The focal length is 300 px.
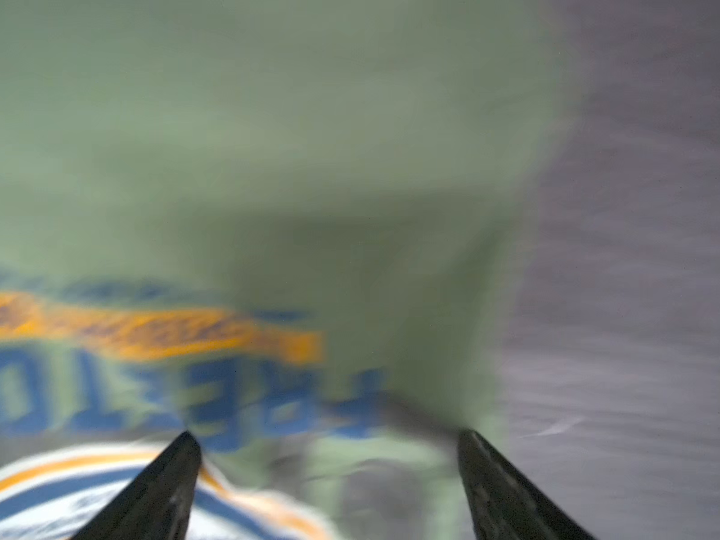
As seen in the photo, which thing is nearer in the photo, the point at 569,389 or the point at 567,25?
the point at 567,25

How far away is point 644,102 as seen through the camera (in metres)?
0.106

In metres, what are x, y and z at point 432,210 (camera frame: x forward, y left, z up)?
(0.108, -0.025, 0.019)

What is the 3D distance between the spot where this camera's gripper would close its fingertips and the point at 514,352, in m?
0.074

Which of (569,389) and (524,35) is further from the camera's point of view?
(569,389)

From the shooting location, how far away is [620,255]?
0.116m

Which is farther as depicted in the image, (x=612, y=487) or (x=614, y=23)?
(x=612, y=487)

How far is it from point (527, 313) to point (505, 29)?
0.090 metres

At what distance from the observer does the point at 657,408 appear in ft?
0.431

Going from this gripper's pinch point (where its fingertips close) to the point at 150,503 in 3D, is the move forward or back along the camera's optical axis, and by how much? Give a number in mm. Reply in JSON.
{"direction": "back", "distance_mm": 23}

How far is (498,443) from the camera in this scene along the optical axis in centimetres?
13.0

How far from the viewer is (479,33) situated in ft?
0.320

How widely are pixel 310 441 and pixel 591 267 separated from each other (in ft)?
0.403

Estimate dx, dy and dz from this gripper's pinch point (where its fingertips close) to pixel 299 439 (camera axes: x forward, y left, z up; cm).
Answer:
(2.4, 1.8, -1.2)

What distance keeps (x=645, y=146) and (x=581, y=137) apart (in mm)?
22

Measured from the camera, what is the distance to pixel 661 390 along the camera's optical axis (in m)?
0.130

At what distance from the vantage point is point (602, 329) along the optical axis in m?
0.122

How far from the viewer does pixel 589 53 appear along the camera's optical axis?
0.101 m

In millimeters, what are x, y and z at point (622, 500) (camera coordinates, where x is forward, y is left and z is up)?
(140, -115, -94)

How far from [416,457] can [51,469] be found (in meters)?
0.142

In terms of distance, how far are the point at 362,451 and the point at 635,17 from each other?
0.548 feet

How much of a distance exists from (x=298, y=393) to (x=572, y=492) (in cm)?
12.7

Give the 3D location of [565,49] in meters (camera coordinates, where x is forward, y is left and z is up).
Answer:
(0.100, -0.065, 0.065)

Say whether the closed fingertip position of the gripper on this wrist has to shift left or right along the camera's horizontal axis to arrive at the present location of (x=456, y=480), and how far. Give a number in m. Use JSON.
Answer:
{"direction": "right", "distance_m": 0.046}

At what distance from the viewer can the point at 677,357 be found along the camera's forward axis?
127 mm
